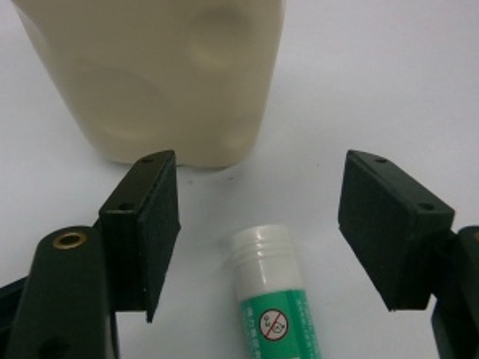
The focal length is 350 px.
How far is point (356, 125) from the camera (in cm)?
19.3
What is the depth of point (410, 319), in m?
0.144
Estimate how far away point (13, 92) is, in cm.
19.6
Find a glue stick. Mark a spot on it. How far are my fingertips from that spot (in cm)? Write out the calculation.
Where the fingertips would meet: pixel (251, 179), depth ≈ 10.8 cm
Glue stick: pixel (271, 293), depth ≈ 12.3 cm
Ahead = object depth − fingertip depth = 12.3 − 10.8 = 1.5 cm
Right of the fingertips ≈ 0.7 cm
Down from the fingertips ≈ 3.9 cm
Straight-line distance = √(ahead² + right² + down²) = √(1.5² + 0.7² + 3.9²) = 4.2 cm
